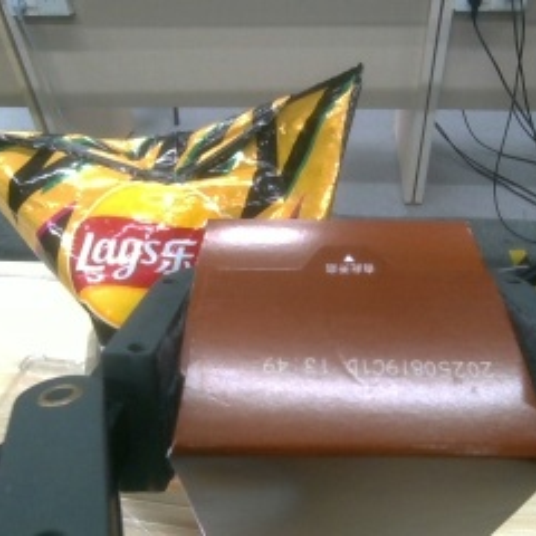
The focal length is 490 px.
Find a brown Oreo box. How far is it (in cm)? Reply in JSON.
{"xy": [362, 427], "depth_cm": 6.6}
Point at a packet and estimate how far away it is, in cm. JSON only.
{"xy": [110, 202], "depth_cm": 17.2}
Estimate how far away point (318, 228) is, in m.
0.095
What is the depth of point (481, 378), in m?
0.073
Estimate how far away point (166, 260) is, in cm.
17.2
